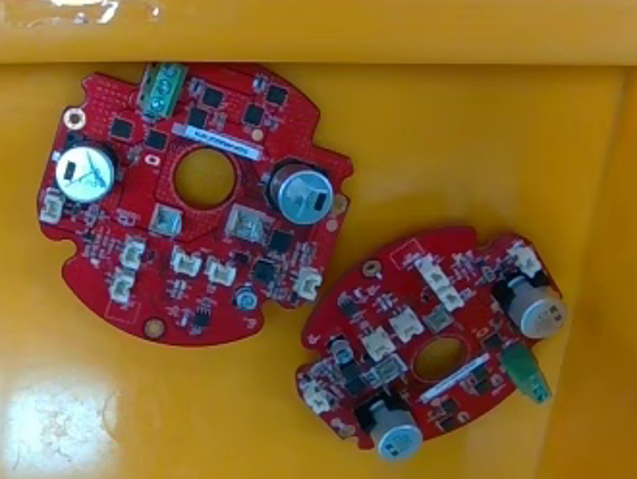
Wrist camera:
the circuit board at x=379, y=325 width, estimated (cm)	8.8
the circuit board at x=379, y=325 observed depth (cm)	25.0
